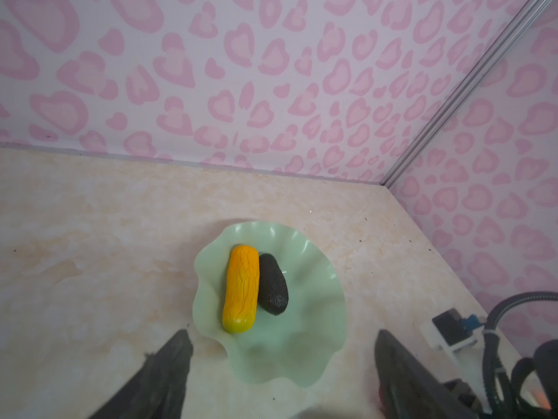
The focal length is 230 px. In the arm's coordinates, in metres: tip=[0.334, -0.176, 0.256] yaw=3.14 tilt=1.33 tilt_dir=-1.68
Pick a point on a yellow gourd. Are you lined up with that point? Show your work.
Yellow gourd: at (239, 311)
Where the gripper would land if lowered straight down: below the picture
Gap right in the picture: about 0.027 m
Gap up in the picture: about 0.109 m
Picture right, in the arm's axes = (cos(yaw), sin(yaw)) = (cos(3.14), sin(3.14)) = (-1.000, 0.002)
Picture up, in the arm's axes = (-sin(yaw), cos(yaw)) = (-0.002, -1.000)
Move = gap right * picture right + gap up * picture up = 0.027 * (-1.000, 0.002) + 0.109 * (-0.002, -1.000) = (-0.027, -0.109) m
Target = tip + move = (0.334, -0.176) + (-0.027, -0.109) = (0.307, -0.285) m
Distance to move = sqrt((-0.027)^2 + (-0.109)^2) = 0.112 m
Lined up (within 0.02 m)? 0.112 >= 0.02, so no
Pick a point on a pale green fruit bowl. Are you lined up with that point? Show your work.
Pale green fruit bowl: at (290, 344)
Where the gripper would land if lowered straight down: below the picture
Gap right in the picture: about 0.113 m
Gap up in the picture: about 0.094 m
Picture right, in the arm's axes = (cos(yaw), sin(yaw)) = (cos(3.14), sin(3.14)) = (-1.000, 0.002)
Picture up, in the arm's axes = (-sin(yaw), cos(yaw)) = (-0.002, -1.000)
Move = gap right * picture right + gap up * picture up = 0.113 * (-1.000, 0.002) + 0.094 * (-0.002, -1.000) = (-0.113, -0.094) m
Target = tip + move = (0.334, -0.176) + (-0.113, -0.094) = (0.221, -0.270) m
Distance to move = sqrt((-0.113)^2 + (-0.094)^2) = 0.147 m
Lined up (within 0.02 m)? 0.147 >= 0.02, so no
